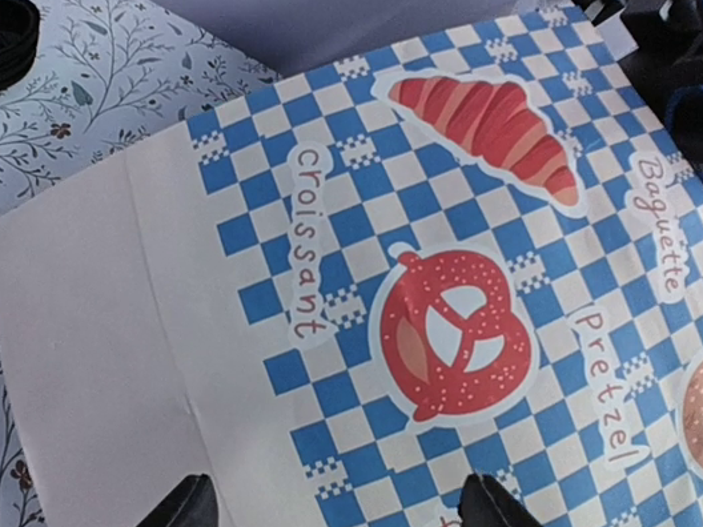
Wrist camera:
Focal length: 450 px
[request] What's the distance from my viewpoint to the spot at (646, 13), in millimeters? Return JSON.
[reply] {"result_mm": 189}
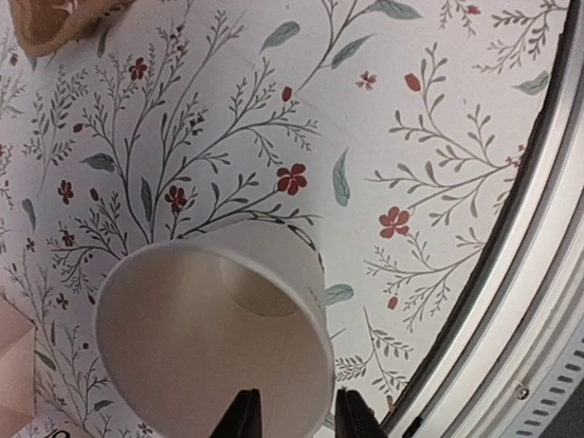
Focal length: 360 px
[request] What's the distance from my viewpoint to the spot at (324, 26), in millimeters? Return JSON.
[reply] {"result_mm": 182}
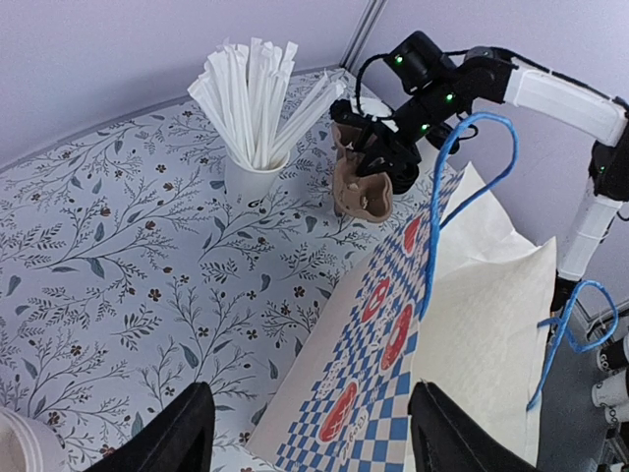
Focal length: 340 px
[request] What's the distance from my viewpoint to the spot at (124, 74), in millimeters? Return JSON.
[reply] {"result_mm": 473}
